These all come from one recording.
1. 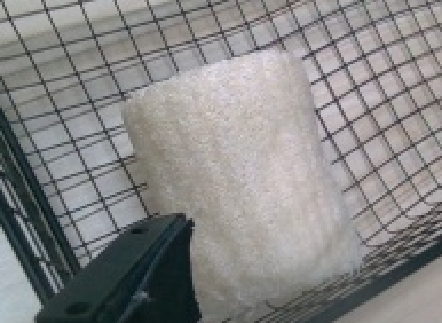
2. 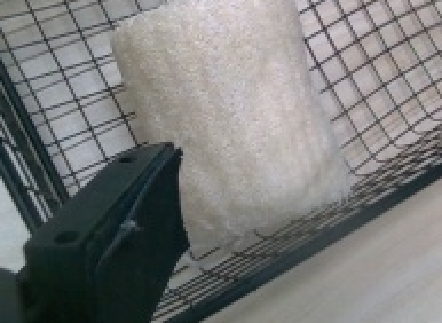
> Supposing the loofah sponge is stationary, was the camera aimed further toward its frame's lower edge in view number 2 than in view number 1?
yes
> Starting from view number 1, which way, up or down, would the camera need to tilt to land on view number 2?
down
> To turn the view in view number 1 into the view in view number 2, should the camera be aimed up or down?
down
